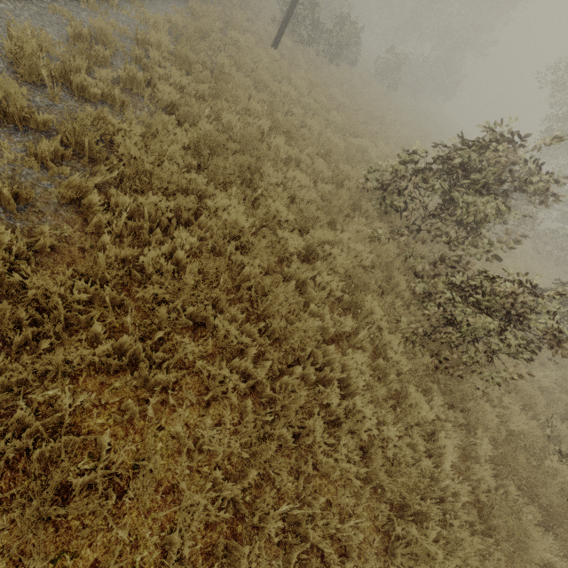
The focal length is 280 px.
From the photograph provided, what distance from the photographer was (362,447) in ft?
13.0

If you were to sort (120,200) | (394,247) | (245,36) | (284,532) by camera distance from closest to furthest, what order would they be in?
(284,532), (120,200), (394,247), (245,36)

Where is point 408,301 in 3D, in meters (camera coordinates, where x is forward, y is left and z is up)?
(6.16, -2.70, -0.38)

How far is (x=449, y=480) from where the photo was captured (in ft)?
12.7

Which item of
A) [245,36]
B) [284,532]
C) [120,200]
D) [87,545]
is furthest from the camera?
[245,36]

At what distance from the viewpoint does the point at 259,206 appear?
574 cm

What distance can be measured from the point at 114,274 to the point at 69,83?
400 cm

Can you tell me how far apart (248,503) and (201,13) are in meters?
14.0

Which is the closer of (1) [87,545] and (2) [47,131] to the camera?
(1) [87,545]

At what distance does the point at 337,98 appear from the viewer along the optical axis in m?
14.5

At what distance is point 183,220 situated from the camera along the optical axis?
4531 mm

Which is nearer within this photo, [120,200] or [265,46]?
[120,200]

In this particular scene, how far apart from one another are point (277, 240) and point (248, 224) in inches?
41.3

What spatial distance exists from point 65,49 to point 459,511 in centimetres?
1014

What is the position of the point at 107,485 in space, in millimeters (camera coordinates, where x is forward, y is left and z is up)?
(2484, 1541, -1766)

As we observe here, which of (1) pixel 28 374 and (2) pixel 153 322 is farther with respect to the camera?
(2) pixel 153 322

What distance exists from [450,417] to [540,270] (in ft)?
42.4

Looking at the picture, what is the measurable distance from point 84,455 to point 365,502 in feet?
10.5

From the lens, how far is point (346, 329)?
453cm

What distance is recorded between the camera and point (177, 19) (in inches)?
328

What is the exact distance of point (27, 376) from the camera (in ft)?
8.11

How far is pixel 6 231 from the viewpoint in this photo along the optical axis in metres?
2.94
